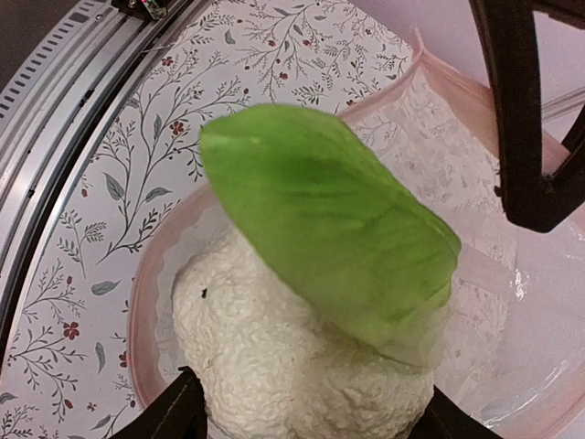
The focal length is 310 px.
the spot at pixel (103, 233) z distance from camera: 26.5 cm.
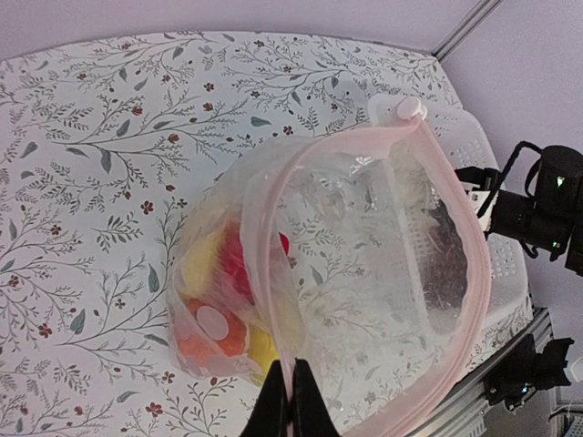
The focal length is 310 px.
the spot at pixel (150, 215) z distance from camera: 36.2 cm.
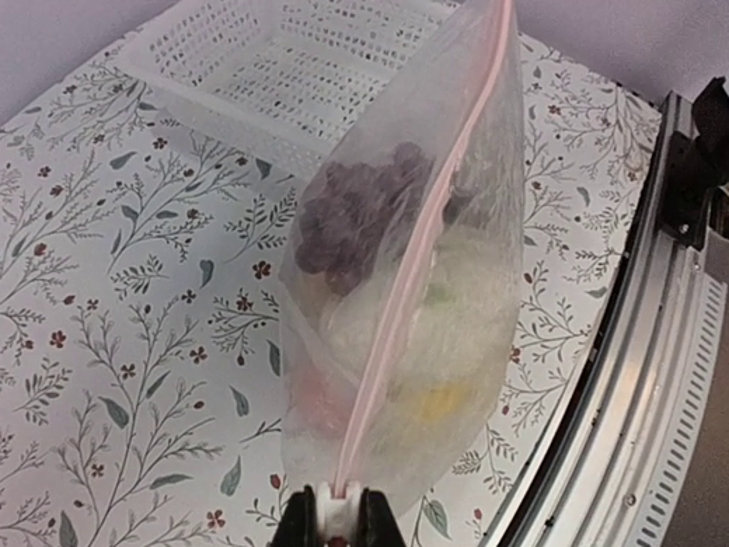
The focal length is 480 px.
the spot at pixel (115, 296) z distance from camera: 38.5 cm.
